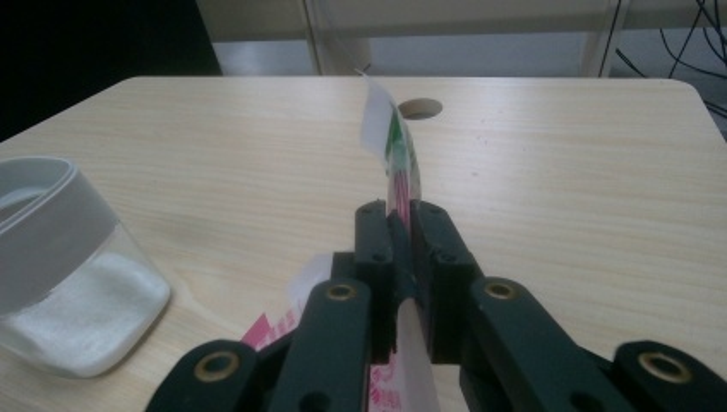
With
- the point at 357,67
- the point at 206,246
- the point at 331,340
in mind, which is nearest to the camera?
the point at 331,340

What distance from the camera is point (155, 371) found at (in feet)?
0.693

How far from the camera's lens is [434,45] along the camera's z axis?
7.794 feet

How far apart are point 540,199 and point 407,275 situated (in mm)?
218

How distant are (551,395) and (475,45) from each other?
254.6 centimetres

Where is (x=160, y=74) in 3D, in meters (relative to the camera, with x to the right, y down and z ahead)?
(-0.670, -0.435, 1.228)

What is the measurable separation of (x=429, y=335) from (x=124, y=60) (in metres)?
1.357

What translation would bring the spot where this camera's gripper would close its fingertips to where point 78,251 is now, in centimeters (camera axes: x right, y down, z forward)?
(-14.9, 1.6, 6.9)

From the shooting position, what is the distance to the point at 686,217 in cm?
23.7

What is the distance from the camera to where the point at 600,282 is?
0.695 ft

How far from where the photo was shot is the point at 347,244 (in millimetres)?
263

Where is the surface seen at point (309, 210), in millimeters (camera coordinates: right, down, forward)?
(-42, 3, 298)

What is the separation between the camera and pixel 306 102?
1.491 feet

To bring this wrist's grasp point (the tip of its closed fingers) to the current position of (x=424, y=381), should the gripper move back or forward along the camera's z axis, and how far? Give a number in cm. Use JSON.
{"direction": "back", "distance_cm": 3.1}

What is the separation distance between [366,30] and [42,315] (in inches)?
66.76

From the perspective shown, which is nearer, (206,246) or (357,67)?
(206,246)

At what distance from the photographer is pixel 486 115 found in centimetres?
36.9

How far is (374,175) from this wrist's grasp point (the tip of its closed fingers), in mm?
209

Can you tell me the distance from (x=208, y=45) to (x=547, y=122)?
4.528 feet

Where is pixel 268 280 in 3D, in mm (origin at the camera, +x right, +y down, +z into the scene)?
(-63, 50, 249)

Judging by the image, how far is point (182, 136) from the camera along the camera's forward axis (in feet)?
1.423

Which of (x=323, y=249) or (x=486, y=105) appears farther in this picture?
(x=486, y=105)

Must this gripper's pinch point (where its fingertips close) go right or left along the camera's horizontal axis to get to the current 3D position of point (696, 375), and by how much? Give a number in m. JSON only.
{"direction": "right", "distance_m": 0.038}

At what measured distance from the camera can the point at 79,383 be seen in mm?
212

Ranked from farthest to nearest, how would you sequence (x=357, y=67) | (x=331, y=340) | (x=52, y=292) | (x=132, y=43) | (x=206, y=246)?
(x=357, y=67), (x=132, y=43), (x=206, y=246), (x=52, y=292), (x=331, y=340)

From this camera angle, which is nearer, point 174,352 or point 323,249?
point 174,352

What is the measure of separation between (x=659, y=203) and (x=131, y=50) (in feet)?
4.455
